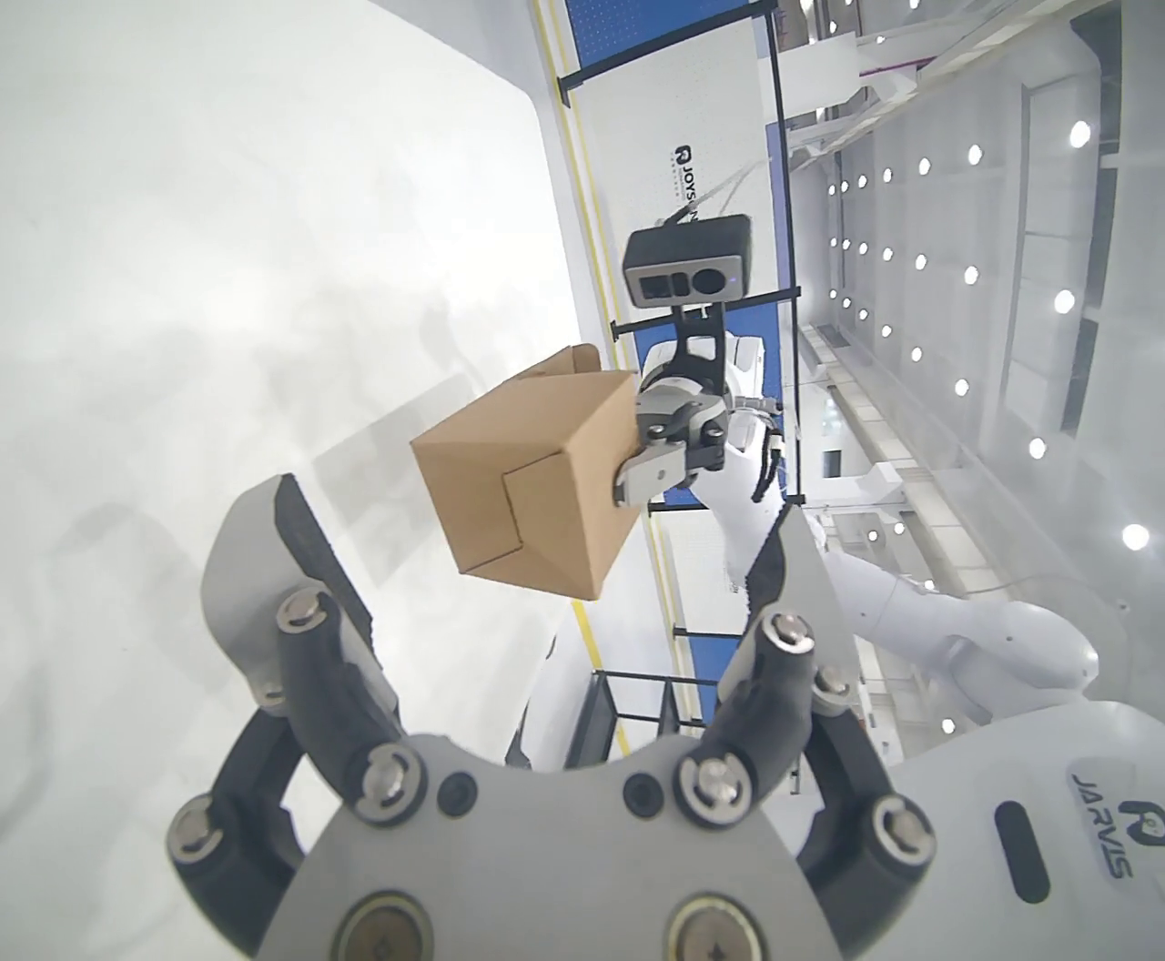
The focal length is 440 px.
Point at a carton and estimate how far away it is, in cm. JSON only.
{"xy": [528, 480], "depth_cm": 18.0}
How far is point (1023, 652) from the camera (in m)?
0.415
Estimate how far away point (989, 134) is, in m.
3.459
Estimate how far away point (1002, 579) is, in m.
3.991
